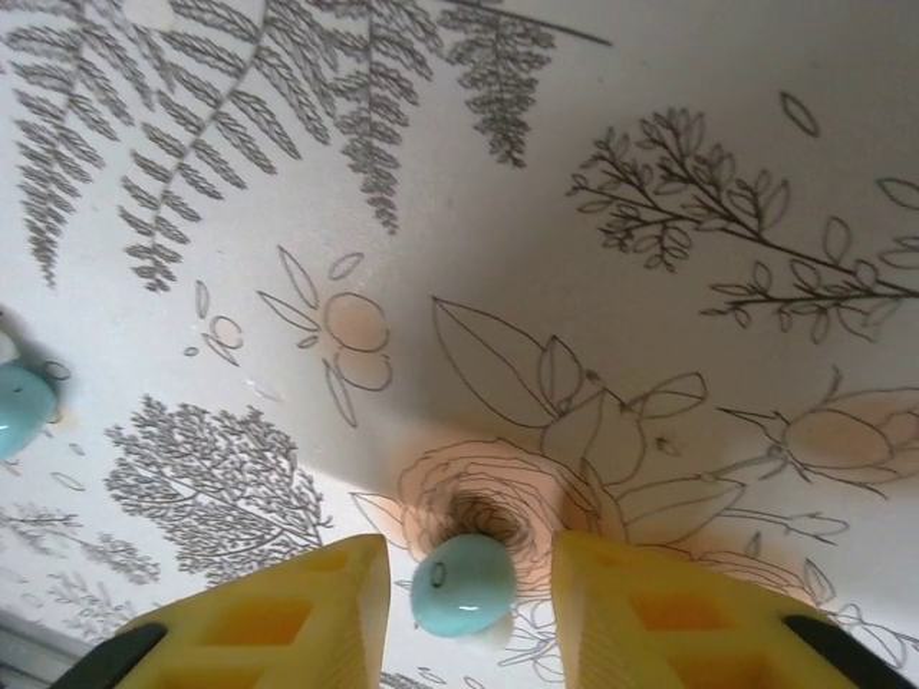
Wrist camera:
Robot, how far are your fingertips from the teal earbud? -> approx. 0.5 cm
